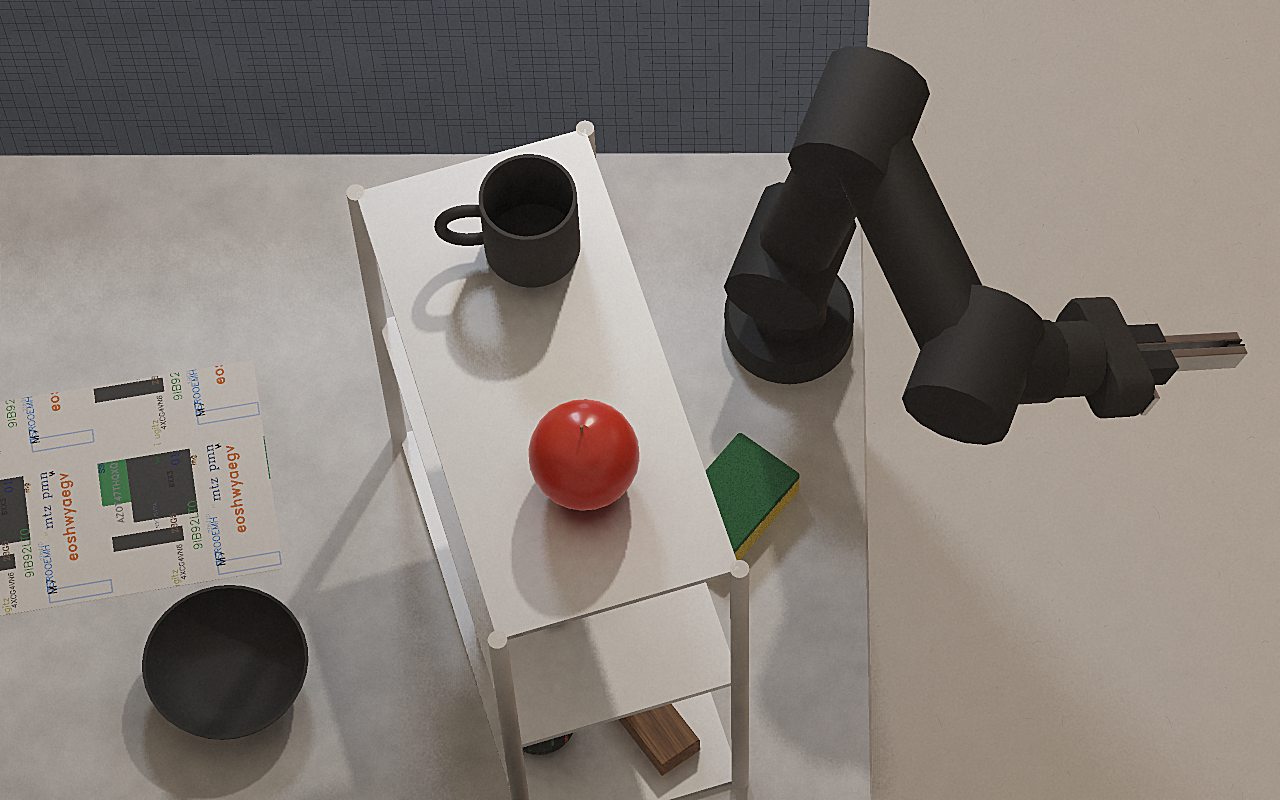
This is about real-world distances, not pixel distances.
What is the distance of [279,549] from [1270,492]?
1461 mm

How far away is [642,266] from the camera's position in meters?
3.58

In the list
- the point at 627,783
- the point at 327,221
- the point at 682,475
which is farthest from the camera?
the point at 327,221

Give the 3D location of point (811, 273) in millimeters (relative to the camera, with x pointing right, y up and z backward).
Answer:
(148, 109, -3381)

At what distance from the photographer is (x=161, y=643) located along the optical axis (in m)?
3.39

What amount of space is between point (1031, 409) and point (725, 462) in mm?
1154

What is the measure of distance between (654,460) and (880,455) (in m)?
1.54

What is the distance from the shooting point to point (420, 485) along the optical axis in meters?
3.48

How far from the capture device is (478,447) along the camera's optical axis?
300.9cm

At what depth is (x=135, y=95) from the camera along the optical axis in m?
3.87

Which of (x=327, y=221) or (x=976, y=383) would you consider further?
(x=327, y=221)

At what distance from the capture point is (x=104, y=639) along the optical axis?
342.8 centimetres

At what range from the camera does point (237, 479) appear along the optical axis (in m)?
3.50

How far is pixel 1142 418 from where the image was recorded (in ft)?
14.88

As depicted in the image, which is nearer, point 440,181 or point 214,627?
point 440,181

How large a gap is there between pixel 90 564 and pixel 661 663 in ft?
1.93

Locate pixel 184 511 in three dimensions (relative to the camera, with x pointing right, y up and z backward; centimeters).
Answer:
(-40.5, -9.9, -348.2)
